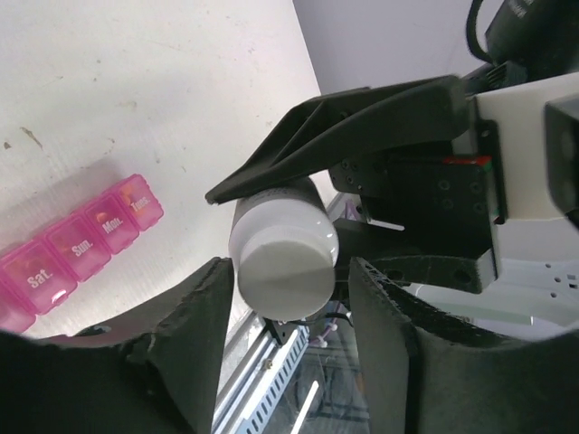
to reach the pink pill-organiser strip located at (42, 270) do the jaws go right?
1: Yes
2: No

2

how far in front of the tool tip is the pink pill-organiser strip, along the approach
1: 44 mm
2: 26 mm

2

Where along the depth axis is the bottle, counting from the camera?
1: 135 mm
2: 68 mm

1

